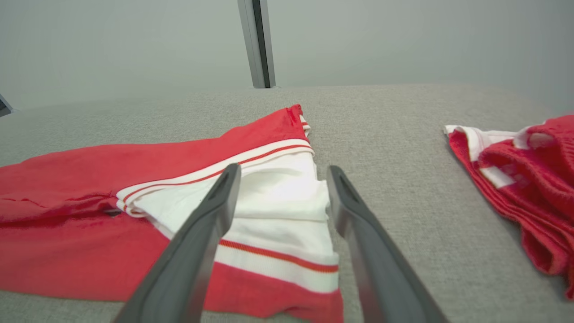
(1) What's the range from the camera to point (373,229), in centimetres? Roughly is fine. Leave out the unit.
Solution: 7
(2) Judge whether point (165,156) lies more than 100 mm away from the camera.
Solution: yes
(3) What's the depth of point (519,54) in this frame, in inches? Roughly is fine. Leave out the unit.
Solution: 22
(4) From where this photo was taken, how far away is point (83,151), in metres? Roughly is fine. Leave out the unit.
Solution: 0.22
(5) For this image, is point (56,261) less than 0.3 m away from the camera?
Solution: yes
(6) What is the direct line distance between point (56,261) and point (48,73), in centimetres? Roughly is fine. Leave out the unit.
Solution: 91
